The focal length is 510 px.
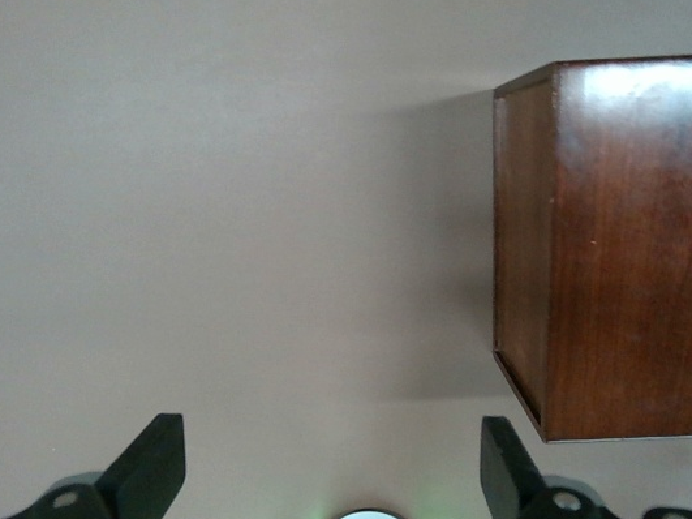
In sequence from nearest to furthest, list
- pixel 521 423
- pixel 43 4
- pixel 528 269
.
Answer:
pixel 528 269 < pixel 43 4 < pixel 521 423

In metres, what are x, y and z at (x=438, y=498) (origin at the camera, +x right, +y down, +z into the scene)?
(0.135, 0.348, 0.731)

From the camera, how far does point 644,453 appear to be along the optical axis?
69.9cm

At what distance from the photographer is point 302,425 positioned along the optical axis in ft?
2.350

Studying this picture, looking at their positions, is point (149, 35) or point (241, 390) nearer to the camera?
point (149, 35)

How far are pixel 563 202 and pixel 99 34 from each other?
0.569 m

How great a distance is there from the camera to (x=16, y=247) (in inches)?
26.77

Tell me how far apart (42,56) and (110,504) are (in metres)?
0.675

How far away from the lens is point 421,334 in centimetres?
67.8

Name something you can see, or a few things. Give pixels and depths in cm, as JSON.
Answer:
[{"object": "brown table cover", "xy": [660, 260], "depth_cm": 42.8}]

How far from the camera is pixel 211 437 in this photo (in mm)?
727

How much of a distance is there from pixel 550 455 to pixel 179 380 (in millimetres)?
534

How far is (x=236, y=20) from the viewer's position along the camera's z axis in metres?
0.605

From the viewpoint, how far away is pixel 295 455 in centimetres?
72.7

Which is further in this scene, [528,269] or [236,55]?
[236,55]

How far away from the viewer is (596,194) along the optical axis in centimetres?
41.9

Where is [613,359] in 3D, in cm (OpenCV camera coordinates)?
(24.3, 9.1, 45.0)

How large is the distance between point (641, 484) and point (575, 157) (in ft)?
1.826
